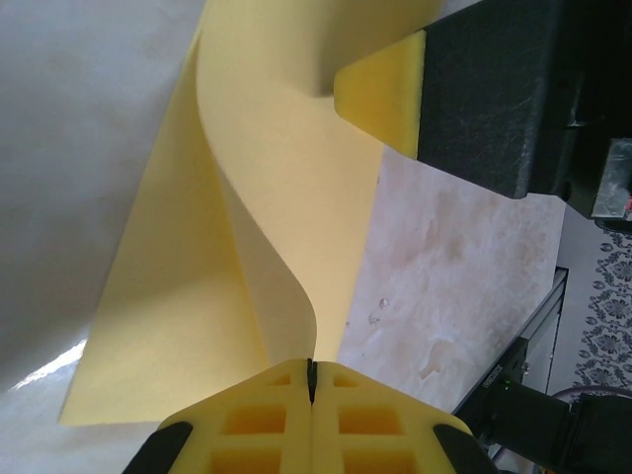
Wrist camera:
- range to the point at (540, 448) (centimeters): 33.3
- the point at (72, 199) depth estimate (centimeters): 9.3
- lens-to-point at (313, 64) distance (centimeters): 14.1
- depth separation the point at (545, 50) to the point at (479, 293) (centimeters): 22.3
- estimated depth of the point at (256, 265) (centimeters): 14.0
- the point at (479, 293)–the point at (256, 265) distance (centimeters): 24.4
